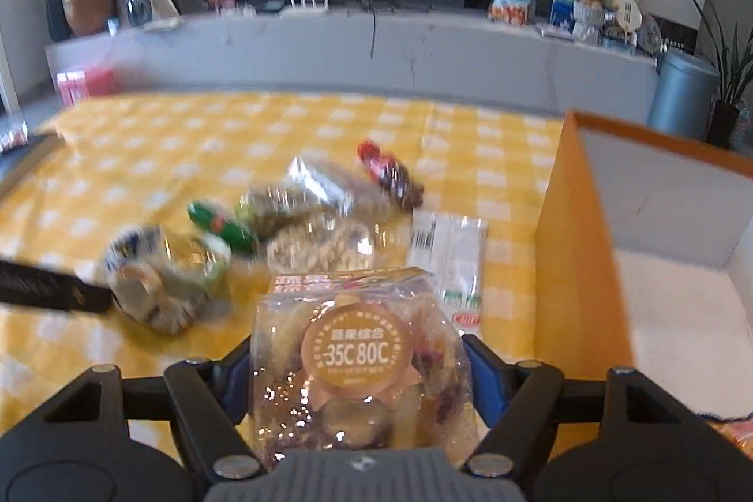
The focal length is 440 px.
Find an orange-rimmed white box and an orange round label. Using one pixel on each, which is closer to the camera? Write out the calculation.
Orange-rimmed white box: pixel (681, 262), depth ≈ 31.4 cm
Orange round label: pixel (357, 348), depth ≈ 11.3 cm
Comparison: 11.3 < 31.4
Closer: orange round label
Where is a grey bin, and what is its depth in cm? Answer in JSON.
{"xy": [681, 109], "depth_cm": 121.6}
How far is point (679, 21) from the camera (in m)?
1.358
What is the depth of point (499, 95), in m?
1.584
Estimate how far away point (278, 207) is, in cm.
30.9
